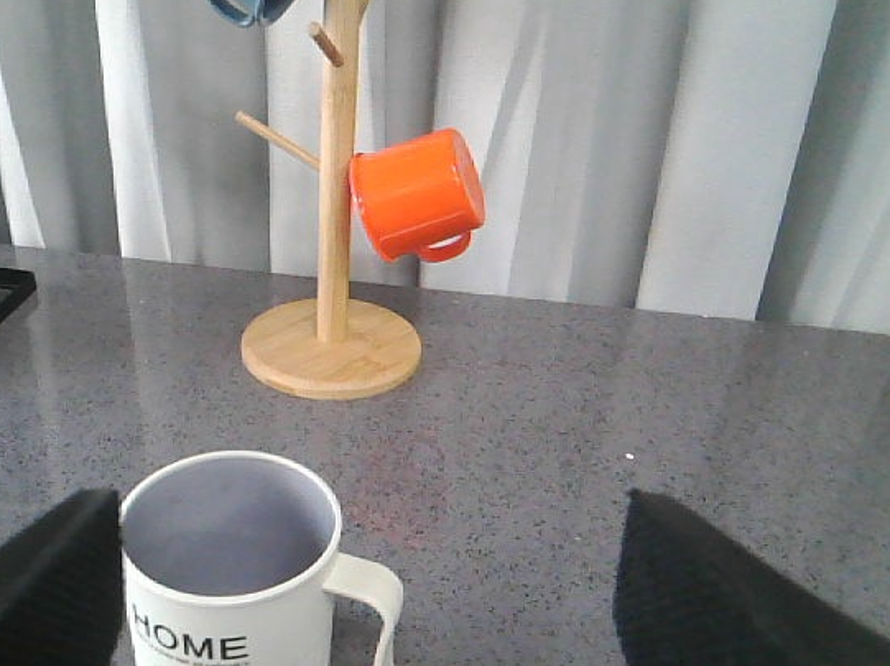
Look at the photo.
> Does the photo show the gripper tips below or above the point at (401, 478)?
The gripper tips appear below the point at (401, 478) in the photo.
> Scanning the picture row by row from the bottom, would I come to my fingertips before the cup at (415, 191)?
Yes.
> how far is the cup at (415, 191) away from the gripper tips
41.2 cm in a straight line.
